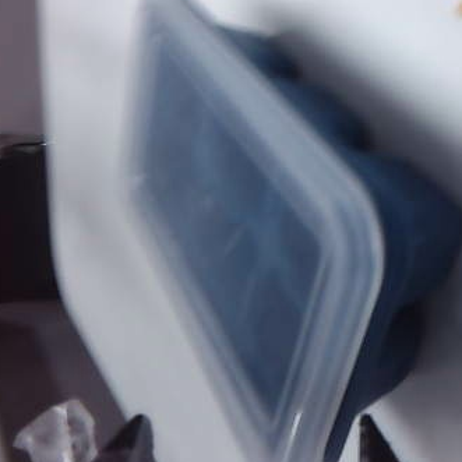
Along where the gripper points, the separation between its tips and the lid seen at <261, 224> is 0.05m.
